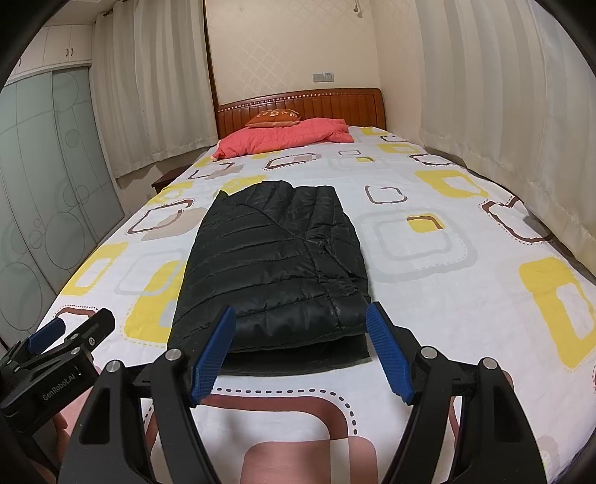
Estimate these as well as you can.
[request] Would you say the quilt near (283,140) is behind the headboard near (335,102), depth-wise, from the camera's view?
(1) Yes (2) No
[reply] (2) No
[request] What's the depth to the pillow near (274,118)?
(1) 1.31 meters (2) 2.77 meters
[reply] (1) 1.31 meters
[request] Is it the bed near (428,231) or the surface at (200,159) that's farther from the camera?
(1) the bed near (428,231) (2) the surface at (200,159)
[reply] (2) the surface at (200,159)
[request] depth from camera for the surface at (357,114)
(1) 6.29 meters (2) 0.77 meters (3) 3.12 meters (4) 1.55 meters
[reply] (4) 1.55 meters
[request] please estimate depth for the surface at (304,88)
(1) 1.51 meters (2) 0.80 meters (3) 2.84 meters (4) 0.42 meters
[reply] (1) 1.51 meters
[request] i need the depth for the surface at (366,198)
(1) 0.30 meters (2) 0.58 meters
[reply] (2) 0.58 meters
